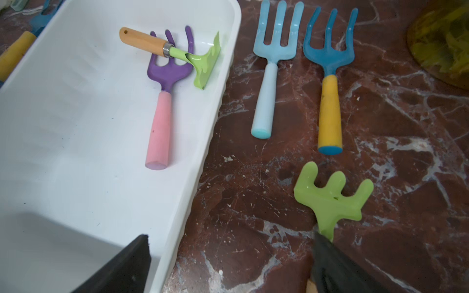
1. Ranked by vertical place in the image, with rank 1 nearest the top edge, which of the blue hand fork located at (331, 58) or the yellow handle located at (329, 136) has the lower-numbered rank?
the blue hand fork
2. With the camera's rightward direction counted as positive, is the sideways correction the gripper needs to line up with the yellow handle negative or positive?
positive
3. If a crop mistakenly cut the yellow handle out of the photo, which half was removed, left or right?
right
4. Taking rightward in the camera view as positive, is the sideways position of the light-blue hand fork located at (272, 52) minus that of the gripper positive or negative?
positive
